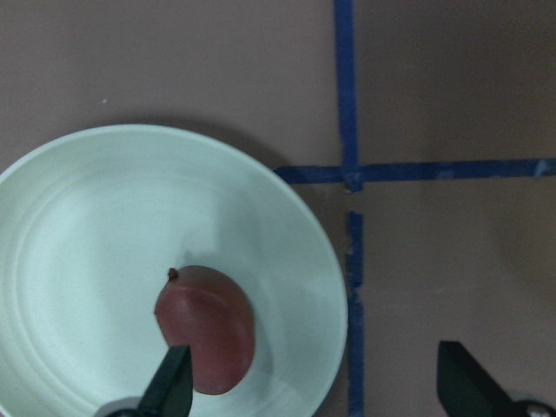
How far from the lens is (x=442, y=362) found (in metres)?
0.142

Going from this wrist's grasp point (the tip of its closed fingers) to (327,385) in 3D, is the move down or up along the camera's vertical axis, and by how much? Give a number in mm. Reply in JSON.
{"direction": "down", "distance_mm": 36}

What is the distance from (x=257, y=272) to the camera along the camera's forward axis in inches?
8.81

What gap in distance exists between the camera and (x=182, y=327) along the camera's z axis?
18.9cm

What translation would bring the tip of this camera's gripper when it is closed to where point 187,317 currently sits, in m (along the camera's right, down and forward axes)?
(-0.056, -0.007, 0.028)

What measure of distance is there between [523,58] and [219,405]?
256 mm

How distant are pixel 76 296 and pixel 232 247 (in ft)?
0.301

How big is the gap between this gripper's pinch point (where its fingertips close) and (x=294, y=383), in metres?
0.079

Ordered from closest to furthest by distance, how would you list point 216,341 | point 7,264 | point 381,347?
point 216,341 → point 7,264 → point 381,347

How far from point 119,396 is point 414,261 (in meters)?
0.190

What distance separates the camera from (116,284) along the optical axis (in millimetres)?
224

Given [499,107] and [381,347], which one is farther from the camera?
[381,347]

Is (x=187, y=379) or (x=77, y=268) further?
(x=77, y=268)

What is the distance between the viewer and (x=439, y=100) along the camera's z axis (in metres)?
0.213

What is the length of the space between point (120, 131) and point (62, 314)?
113 mm

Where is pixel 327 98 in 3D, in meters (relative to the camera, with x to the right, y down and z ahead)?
(0.025, -0.058, 0.211)

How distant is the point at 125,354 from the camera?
9.16 inches

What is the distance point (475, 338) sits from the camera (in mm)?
243

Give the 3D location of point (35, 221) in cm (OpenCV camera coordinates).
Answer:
(-12.8, 0.6, 21.0)

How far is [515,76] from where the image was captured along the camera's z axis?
212mm

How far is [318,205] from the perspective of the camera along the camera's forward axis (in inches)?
8.77

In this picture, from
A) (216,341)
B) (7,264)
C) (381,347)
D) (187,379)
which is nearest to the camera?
(187,379)

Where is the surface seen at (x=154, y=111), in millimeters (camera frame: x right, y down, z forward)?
(-66, -51, 210)

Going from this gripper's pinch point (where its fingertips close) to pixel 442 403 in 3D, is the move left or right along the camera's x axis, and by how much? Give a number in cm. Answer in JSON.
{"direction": "right", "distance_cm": 4.5}

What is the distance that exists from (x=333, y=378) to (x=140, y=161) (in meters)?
0.151

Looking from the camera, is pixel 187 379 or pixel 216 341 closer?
pixel 187 379
